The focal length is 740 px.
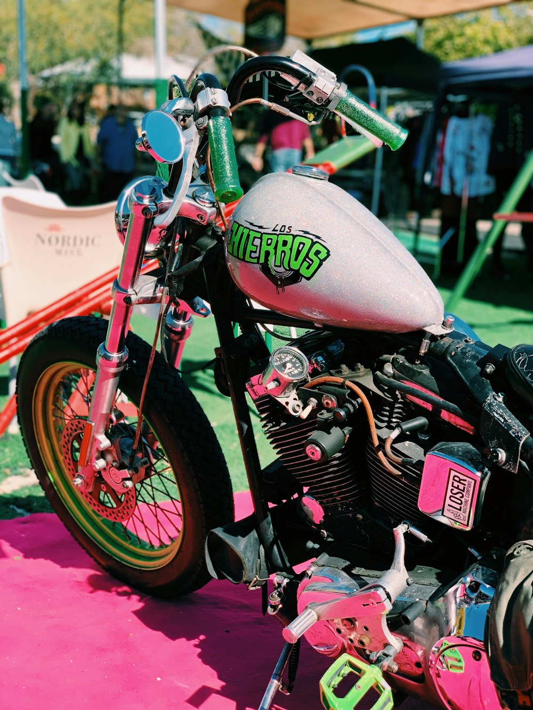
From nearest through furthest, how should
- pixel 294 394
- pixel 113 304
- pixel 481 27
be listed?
pixel 294 394 < pixel 113 304 < pixel 481 27

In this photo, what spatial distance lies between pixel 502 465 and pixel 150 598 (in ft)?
4.57

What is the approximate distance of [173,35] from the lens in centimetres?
3456

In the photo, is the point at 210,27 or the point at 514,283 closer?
the point at 514,283

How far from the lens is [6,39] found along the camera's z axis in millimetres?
35156

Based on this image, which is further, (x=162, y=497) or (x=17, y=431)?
(x=17, y=431)

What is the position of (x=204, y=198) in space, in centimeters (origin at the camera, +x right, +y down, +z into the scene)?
(-16, -40, 191)

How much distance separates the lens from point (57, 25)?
108 ft

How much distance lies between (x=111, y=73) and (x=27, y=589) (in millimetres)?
21351

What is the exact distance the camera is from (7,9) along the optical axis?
122ft

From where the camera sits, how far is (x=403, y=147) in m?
12.2

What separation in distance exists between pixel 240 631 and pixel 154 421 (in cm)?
71

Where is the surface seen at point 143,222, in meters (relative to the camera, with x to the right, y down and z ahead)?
(-0.32, -0.34, 1.91)

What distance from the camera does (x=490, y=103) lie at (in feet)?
33.9

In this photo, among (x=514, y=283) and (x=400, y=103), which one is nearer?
(x=514, y=283)

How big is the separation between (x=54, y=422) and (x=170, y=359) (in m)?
0.46

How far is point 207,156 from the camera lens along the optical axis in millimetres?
1911

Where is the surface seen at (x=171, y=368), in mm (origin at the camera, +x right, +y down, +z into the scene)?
(-277, 39, 2174)

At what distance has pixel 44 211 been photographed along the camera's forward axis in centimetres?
377

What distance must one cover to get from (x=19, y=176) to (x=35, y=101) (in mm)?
5946

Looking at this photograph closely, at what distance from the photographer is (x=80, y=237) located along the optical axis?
12.4 ft

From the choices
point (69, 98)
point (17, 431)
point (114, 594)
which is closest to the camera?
point (114, 594)

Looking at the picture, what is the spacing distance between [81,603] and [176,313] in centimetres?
97
